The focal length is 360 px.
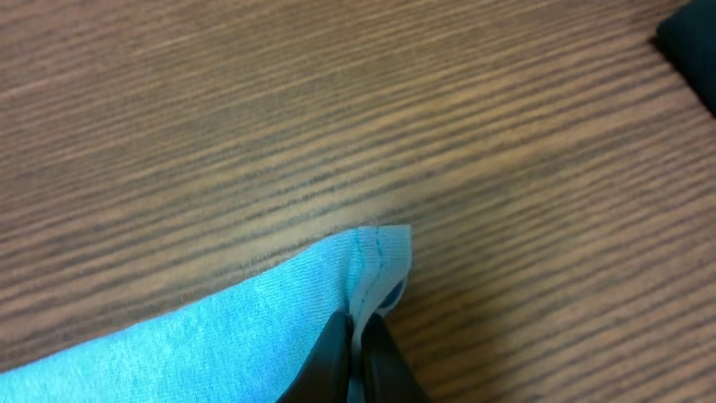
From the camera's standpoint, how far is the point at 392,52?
124 millimetres

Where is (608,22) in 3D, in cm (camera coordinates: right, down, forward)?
(8.8, -6.2, 12.5)

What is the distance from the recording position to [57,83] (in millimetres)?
123

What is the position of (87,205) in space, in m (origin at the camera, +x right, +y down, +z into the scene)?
(-0.082, 0.002, 0.110)

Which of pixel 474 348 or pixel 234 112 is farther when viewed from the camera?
pixel 234 112

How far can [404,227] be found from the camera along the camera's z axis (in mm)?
106

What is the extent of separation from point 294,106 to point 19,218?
0.091 m

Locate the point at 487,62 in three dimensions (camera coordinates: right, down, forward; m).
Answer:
(0.045, -0.047, 0.122)

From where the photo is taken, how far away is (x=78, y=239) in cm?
10.7

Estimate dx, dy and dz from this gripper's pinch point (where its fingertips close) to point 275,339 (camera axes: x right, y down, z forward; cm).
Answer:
(-2.1, 0.2, 0.2)

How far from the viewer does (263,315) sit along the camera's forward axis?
0.323ft

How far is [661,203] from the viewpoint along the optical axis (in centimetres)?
10.7

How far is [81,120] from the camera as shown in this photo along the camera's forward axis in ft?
0.391

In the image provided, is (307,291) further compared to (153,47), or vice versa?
(153,47)

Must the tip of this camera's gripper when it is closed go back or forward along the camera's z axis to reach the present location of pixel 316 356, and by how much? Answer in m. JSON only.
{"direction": "back", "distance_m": 0.026}

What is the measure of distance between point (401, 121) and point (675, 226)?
86 millimetres

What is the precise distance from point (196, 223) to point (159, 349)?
3.5cm

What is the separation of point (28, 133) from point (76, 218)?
3.6cm

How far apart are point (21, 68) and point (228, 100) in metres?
0.075

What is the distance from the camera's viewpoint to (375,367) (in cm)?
6.4

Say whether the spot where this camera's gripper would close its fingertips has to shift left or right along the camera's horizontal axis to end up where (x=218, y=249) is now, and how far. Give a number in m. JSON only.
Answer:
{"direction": "left", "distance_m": 0.039}

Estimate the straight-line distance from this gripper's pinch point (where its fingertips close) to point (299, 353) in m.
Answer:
0.016

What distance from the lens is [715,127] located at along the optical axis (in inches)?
4.46

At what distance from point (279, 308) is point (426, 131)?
69 mm

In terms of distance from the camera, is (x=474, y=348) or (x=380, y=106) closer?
(x=474, y=348)
